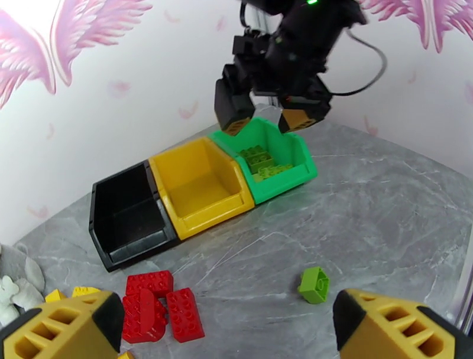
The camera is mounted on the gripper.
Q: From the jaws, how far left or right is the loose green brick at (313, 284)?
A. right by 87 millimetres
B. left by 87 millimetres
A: A
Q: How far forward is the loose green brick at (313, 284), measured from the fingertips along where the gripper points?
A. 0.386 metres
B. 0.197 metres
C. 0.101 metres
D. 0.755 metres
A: C
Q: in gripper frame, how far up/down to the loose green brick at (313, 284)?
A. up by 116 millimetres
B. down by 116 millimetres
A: B
